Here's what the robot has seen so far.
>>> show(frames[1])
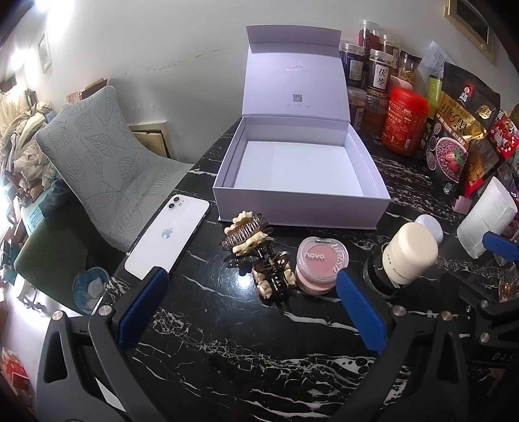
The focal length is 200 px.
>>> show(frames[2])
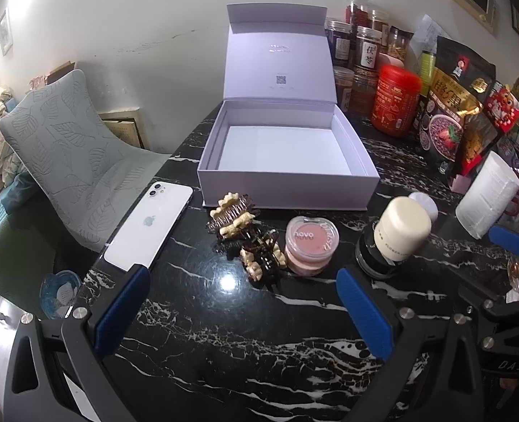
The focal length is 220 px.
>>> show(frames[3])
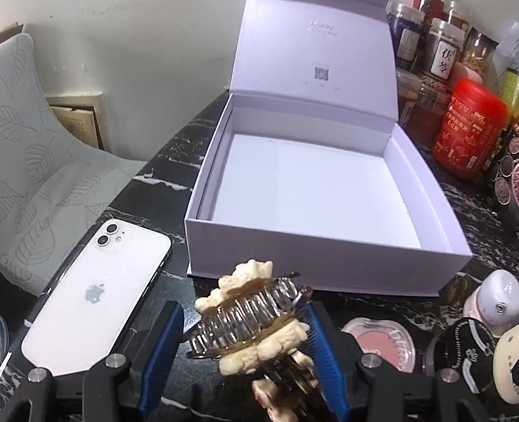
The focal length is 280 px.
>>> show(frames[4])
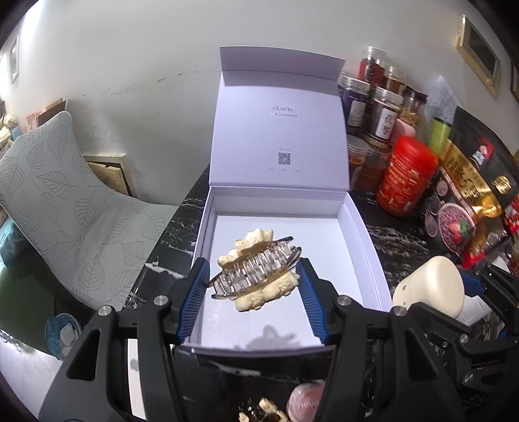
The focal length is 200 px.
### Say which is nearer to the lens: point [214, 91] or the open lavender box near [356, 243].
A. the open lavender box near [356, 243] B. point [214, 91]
A

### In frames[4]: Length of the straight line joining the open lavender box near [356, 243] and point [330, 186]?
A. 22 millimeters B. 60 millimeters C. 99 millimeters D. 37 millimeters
C

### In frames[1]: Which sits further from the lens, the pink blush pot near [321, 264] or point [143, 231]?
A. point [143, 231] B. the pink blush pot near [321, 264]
A

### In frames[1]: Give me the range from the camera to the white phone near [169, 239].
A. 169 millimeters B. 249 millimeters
B

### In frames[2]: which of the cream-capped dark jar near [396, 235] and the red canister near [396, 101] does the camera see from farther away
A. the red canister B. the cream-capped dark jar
A

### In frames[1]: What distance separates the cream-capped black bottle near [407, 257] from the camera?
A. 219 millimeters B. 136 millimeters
B

